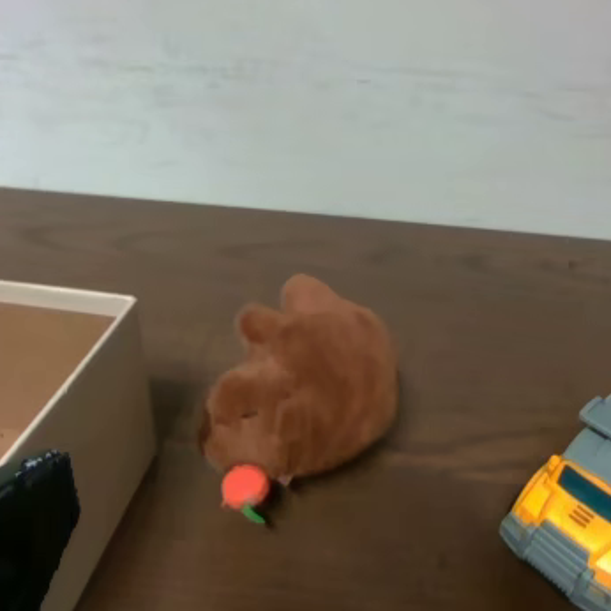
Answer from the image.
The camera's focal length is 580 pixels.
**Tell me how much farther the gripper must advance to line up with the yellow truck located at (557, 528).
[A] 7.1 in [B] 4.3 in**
B

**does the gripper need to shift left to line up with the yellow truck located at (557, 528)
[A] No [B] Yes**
A

